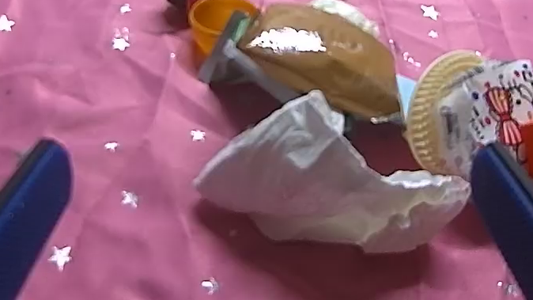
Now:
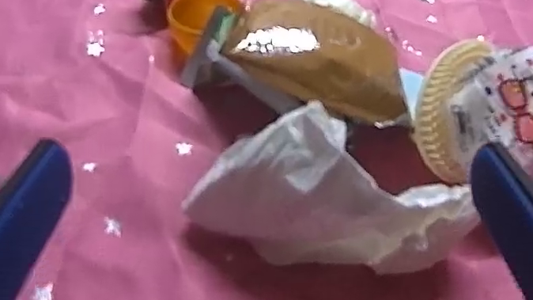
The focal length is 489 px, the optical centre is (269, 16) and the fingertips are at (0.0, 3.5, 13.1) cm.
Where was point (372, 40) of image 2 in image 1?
[373, 47]
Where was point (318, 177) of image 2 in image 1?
[316, 155]
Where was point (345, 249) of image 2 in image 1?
[338, 228]
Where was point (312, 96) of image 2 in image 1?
[315, 88]
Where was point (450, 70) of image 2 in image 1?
[441, 76]
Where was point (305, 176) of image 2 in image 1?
[304, 155]
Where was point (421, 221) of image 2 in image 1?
[405, 203]
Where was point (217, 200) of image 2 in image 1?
[226, 178]
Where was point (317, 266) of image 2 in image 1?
[312, 243]
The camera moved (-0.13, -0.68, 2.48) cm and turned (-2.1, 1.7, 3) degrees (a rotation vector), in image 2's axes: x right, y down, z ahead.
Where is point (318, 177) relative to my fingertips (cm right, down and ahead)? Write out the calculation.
Match in image 1: (316, 155)
Lens distortion: small
With the camera's turn undone = (316, 155) rotated by (2.1, -1.7, -3) degrees = (308, 133)
Disparity in y = 133 − 177 = -44 px
Pixels from centre = 133 − 16 = 117 px
Depth = (focal length × move down − pixels from centre × move ahead) / disparity = (489 × (-0.68) − 117 × 2.48) / (-44) = (-332.52 − 290.16) / (-44) = -622.68 / (-44) = 14.2 cm
Right of the camera ≈ 1.5 cm
Down from the camera ≈ 4.9 cm
From the fingertips = (right, down, depth) − fingertips = (1.5, 4.9, 14.2) − (0.0, 3.5, 13.1) = (1.5, 1.4, 1.1) cm
Is that point where the fingertips would close? maybe
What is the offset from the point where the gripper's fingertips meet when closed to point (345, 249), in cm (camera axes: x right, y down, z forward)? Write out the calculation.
Match in image 1: (338, 228)
Lens distortion: too large to triangulate
Estimated depth ≈ 15.1 cm
Right of the camera ≈ 2.6 cm
Down from the camera ≈ 7.9 cm
From the fingertips = (right, down, depth) − fingertips = (2.6, 7.9, 15.1) − (0.0, 3.5, 13.1) = (2.6, 4.4, 2.0) cm
Is that point where the fingertips would close? no
